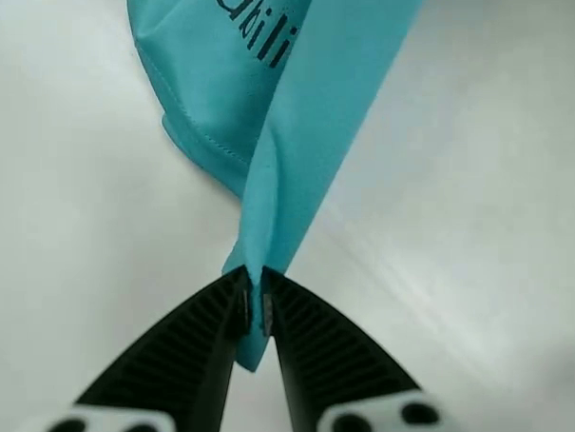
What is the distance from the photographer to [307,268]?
0.24 metres

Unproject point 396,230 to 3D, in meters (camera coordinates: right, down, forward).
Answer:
(0.055, 0.007, 0.216)

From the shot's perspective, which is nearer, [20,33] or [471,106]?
[471,106]

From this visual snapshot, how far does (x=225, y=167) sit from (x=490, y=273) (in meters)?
0.14

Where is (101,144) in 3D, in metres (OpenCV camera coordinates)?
(-0.112, -0.043, 0.260)

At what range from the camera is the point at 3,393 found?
14.57 inches

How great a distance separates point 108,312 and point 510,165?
0.26 m

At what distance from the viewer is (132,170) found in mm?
257

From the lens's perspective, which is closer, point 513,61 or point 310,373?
point 310,373

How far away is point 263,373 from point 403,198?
141 millimetres

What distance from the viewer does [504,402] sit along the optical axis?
223mm

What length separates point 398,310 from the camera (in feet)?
0.75

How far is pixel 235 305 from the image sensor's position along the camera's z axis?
11.2cm

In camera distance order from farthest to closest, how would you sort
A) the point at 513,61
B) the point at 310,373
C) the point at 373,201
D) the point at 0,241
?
the point at 0,241, the point at 373,201, the point at 513,61, the point at 310,373

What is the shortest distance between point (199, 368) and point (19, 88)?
25.6cm

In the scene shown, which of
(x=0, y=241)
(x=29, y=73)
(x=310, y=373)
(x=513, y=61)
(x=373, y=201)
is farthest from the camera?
(x=0, y=241)

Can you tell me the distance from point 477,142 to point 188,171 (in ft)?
0.49

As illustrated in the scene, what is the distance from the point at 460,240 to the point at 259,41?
0.425 feet

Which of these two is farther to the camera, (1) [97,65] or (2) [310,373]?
(1) [97,65]

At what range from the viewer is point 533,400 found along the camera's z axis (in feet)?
0.71

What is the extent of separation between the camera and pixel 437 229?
0.21 m

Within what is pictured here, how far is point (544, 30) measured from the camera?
17.2 cm

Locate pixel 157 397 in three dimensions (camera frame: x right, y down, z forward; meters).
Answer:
(-0.025, 0.034, 0.081)
